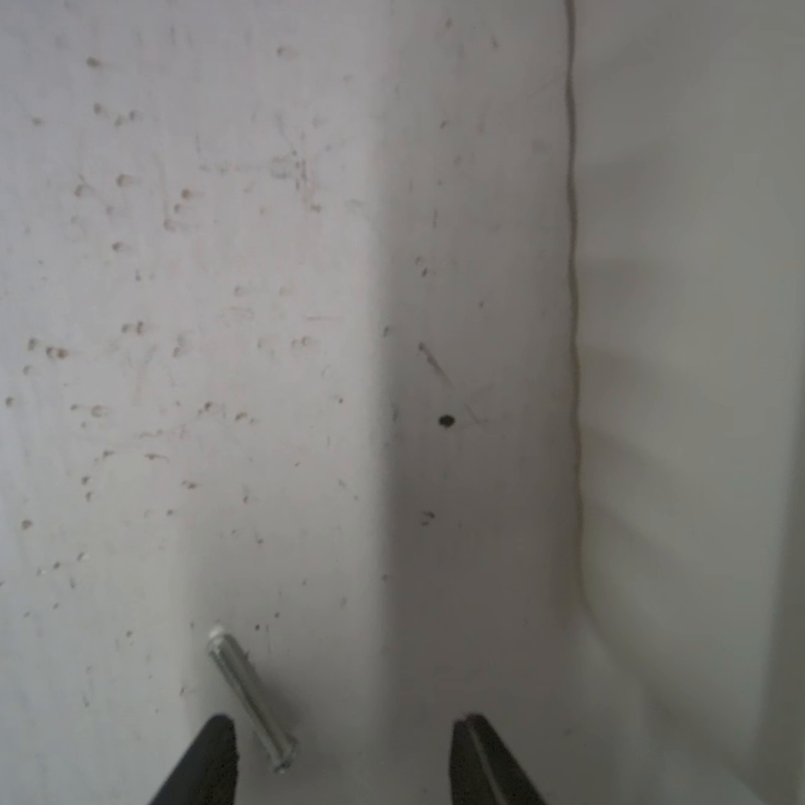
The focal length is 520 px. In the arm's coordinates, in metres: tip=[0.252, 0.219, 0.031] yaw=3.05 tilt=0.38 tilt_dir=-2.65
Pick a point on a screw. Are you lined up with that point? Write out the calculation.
Screw: pixel (225, 650)
Where the gripper would land: (312, 661)
Gap right in the image: about -0.019 m
Gap up in the image: about 0.006 m
Image right, in the arm's axes = (cos(yaw), sin(yaw)) = (cos(3.05), sin(3.05)) = (-0.996, 0.091)
Image up, in the arm's axes = (-sin(yaw), cos(yaw)) = (-0.091, -0.996)
Move = gap right * image right + gap up * image up = -0.019 * (-0.996, 0.091) + 0.006 * (-0.091, -0.996) = (0.018, -0.008) m
New position = tip + move = (0.252, 0.219) + (0.018, -0.008) = (0.270, 0.211) m
Distance to move = sqrt(0.018^2 + (-0.008)^2) = 0.01970 m
Lined up (within 0.02 m)? 0.01970 < 0.02, so yes
